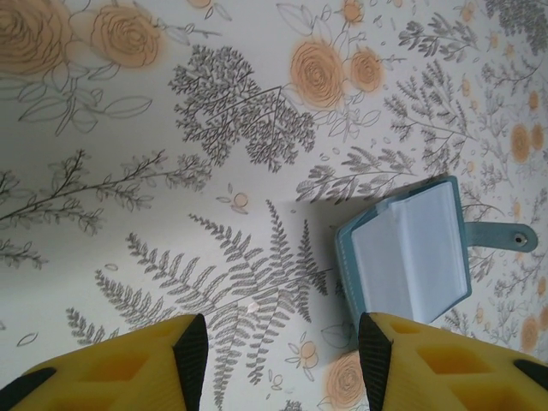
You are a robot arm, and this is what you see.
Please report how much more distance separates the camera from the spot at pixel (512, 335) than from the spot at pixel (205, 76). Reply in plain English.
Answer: About 0.169 metres further away.
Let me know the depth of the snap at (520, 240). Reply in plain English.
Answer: It's about 0.233 metres away.
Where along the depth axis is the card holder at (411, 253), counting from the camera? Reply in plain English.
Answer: Approximately 0.237 metres.
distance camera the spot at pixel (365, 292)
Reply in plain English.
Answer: Its depth is about 0.183 metres.
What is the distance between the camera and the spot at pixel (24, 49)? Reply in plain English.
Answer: I'd say 0.127 metres.
